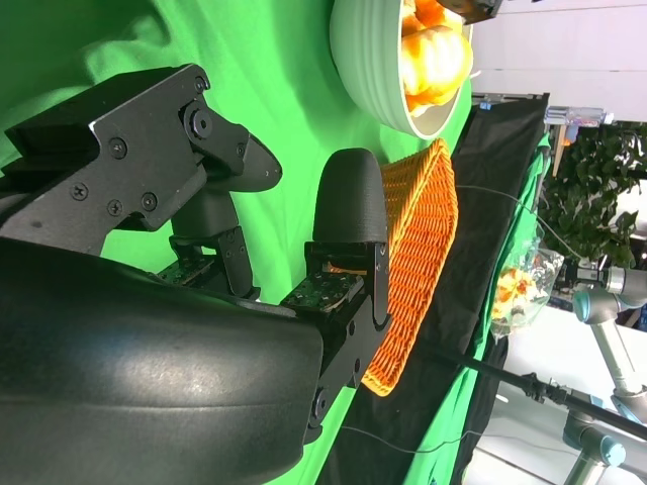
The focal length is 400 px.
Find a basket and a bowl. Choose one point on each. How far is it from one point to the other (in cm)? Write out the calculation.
Basket: at (419, 182), depth ≈ 42.7 cm
Bowl: at (365, 25), depth ≈ 31.1 cm
Gap in the image plane ≈ 12.8 cm
Depth gap = 42.7 - 31.1 = 11.6 cm
Distance = sqrt(gap in the image plane^2 + depth gap^2) = sqrt(12.8^2 + 11.6^2) = 17.3 cm
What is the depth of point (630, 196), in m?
3.921
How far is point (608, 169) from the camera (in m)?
4.084
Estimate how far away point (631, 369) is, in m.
1.400
